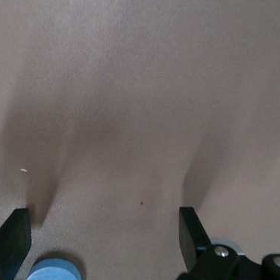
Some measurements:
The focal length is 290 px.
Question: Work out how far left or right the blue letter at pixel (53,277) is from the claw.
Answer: Approximately 2.6 centimeters left.

